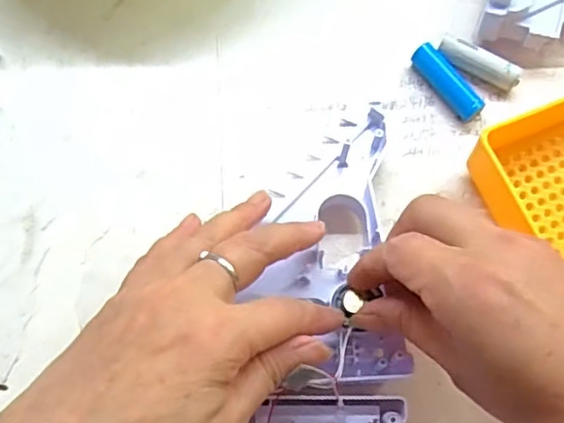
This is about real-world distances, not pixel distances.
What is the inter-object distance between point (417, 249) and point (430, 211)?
2.5 cm

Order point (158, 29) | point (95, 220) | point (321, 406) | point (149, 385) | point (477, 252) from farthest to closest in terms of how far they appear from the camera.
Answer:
1. point (158, 29)
2. point (95, 220)
3. point (321, 406)
4. point (477, 252)
5. point (149, 385)

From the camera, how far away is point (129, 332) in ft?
0.721

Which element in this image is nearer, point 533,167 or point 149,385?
point 149,385

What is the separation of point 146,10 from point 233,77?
70mm

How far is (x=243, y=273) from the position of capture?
9.93 inches

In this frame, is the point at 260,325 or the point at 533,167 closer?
the point at 260,325

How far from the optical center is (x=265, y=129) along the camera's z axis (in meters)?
0.349

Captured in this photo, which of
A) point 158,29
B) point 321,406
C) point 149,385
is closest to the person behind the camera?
point 149,385

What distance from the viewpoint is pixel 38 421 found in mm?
201

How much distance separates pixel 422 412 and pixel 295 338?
9.9 cm

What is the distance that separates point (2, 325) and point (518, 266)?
25.3 cm

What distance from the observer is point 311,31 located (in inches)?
14.77

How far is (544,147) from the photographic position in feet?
1.109

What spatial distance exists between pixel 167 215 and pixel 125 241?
0.027 meters

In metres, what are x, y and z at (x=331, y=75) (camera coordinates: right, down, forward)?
(0.029, -0.077, 0.364)

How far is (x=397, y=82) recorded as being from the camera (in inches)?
14.30

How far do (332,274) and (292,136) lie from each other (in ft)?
0.271

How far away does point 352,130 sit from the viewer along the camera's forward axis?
0.346 meters

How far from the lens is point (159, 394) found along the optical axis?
0.669ft

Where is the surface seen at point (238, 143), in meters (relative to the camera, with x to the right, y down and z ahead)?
(-0.024, -0.037, 0.347)

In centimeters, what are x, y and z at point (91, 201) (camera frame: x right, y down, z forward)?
(-10.4, -0.4, 33.7)
